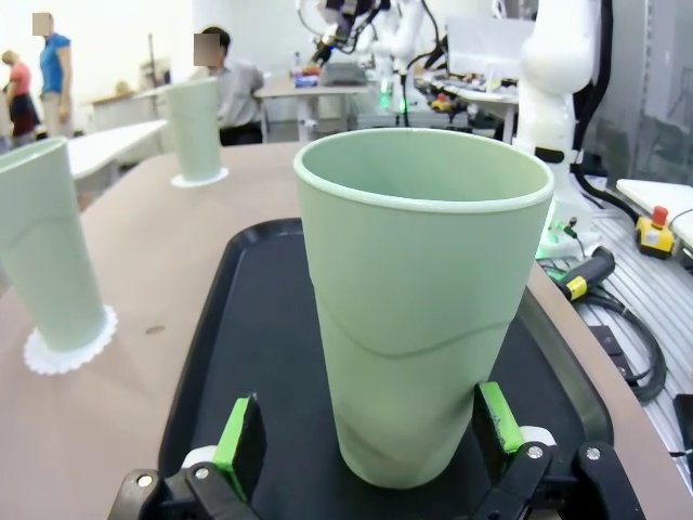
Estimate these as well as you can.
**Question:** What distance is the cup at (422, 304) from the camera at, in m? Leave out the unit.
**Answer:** 0.105

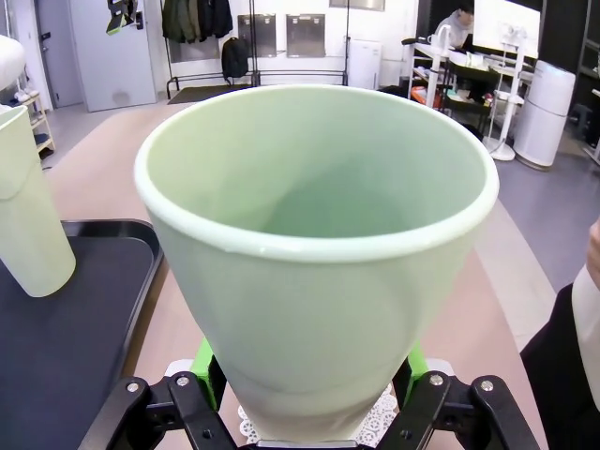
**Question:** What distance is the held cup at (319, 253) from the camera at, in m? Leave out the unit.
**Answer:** 0.052

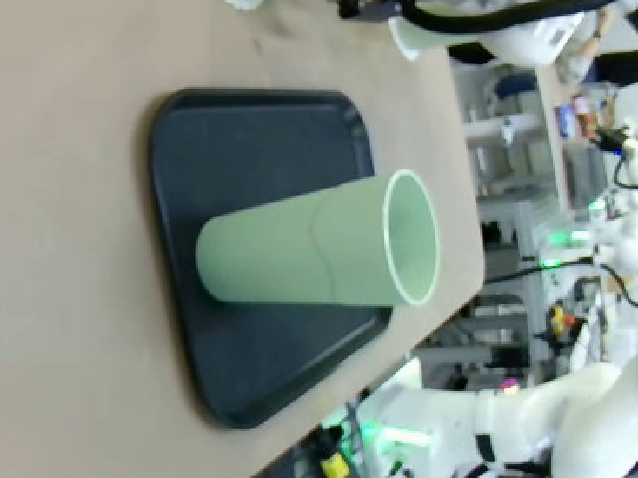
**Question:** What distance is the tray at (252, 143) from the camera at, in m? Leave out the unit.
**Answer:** 0.534

